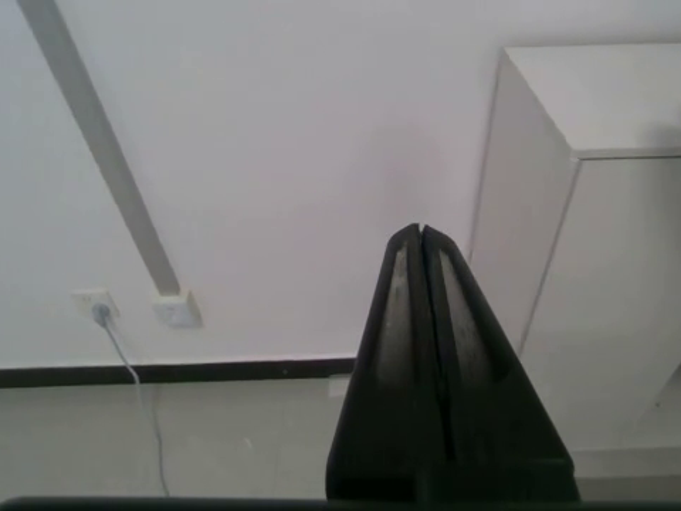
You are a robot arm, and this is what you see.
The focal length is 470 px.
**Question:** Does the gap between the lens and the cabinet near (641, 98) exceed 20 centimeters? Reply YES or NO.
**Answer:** YES

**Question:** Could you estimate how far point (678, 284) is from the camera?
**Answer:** 43.9 centimeters

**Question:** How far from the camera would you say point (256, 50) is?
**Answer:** 55.3 centimeters

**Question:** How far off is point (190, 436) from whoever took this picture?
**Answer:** 93.0 centimeters

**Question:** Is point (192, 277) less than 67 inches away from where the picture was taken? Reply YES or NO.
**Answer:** YES

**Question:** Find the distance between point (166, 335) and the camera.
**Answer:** 91.9 centimeters

